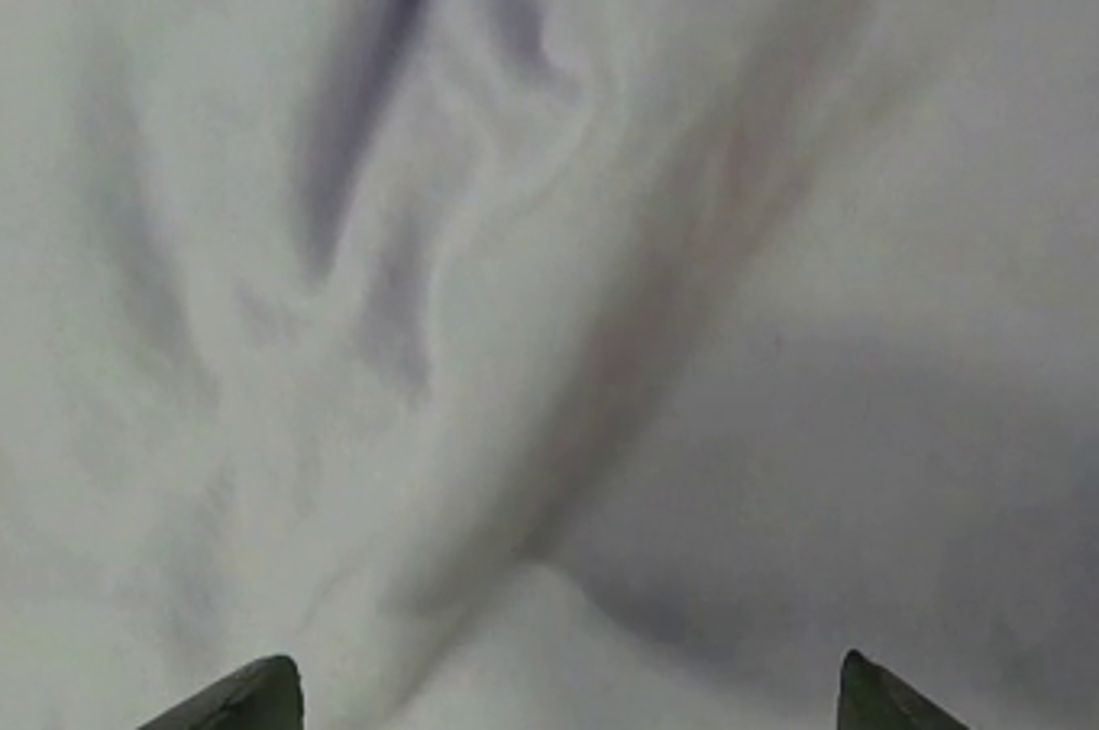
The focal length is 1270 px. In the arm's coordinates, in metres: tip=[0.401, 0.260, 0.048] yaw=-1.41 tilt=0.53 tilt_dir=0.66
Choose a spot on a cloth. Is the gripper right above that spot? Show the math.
Cloth: pixel (551, 250)
Spot straight below the gripper: (632, 580)
Offset right in the picture ≈ -0.011 m
Offset up in the picture ≈ 0.045 m
Picture right, in the arm's axes = (cos(yaw), sin(yaw)) = (cos(-1.41), sin(-1.41)) = (0.160, -0.987)
Picture up, in the arm's axes = (-sin(yaw), cos(yaw)) = (0.987, 0.160)
Move = offset right × picture right + offset up × picture up = -0.011 × (0.160, -0.987) + 0.045 × (0.987, 0.160) = (0.043, 0.018) m
New position = tip + move = (0.401, 0.260) + (0.043, 0.018) = (0.444, 0.278) m
Length of the move = √(0.043² + 0.018²) = 0.047 m
Lined up (within 0.02 m)? 0.047 ≥ 0.02, so no
